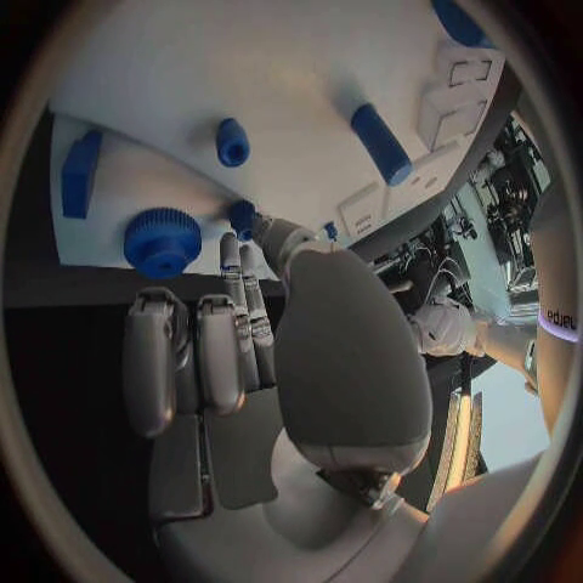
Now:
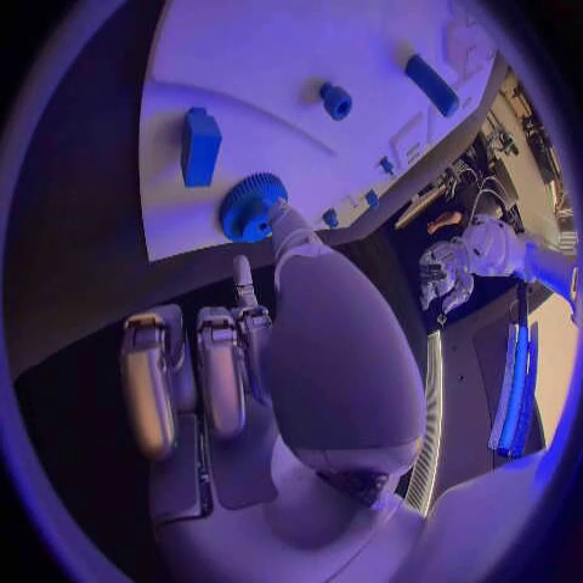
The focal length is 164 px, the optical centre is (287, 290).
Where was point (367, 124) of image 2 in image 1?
[300, 180]
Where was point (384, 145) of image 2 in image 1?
[329, 209]
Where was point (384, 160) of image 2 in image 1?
[329, 225]
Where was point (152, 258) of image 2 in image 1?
[64, 261]
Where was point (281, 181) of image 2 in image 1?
[191, 223]
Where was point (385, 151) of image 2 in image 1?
[331, 216]
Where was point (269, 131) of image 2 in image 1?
[165, 168]
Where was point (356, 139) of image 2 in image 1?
[287, 194]
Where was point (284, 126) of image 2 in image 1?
[184, 165]
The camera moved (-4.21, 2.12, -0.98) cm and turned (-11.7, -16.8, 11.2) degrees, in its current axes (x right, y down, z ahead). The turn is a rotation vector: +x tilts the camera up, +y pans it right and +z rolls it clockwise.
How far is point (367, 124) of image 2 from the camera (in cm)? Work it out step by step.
Same point in image 1: (300, 180)
Lens distortion: too large to triangulate
Depth by eye ≈ 9.9 cm
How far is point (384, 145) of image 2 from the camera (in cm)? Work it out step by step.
Same point in image 1: (329, 209)
Lens distortion: too large to triangulate
Depth by eye ≈ 14.2 cm
